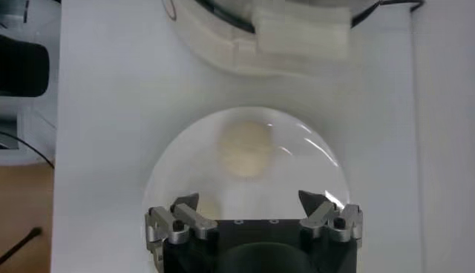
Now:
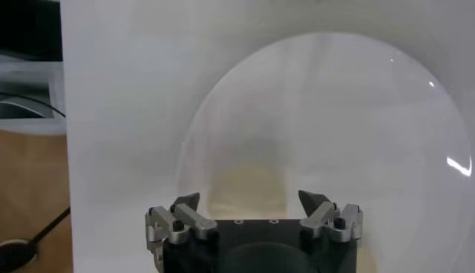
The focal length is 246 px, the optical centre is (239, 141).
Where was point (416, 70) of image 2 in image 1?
[309, 132]
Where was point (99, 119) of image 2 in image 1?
[82, 163]
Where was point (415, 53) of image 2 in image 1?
[312, 119]
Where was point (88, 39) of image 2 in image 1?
[77, 104]
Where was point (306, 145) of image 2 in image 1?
[237, 182]
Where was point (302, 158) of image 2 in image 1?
[234, 192]
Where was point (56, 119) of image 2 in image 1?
[20, 150]
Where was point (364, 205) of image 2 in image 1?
hidden
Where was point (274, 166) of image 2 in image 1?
[214, 198]
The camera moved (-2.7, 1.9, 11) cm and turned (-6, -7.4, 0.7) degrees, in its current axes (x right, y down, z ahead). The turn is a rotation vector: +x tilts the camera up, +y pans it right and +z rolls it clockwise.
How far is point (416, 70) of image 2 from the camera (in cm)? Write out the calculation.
In image 1: (309, 132)
Lens distortion: small
Without the rotation = (309, 132) rotated by (6, 7.4, -0.7) degrees = (345, 104)
Disparity in x = 345 − 416 = -71 px
Pixels from centre = 345 − 239 = 106 px
Depth = (focal length × move right − pixels from centre × move ahead) / disparity = (246 × (-2.7) − 106 × 11) / (-71) = (-664.2 − 1166) / (-71) = -1830.2 / (-71) = 25.8 cm
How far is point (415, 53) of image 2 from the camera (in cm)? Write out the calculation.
In image 1: (312, 119)
Lens distortion: small
Without the rotation = (312, 119) rotated by (6, 7.4, -0.7) degrees = (349, 90)
Disparity in x = 349 − 415 = -66 px
Pixels from centre = 349 − 239 = 110 px
Depth = (focal length × move right − pixels from centre × move ahead) / disparity = (246 × (-2.7) − 110 × 11) / (-66) = (-664.2 − 1210) / (-66) = -1874.2 / (-66) = 28.4 cm
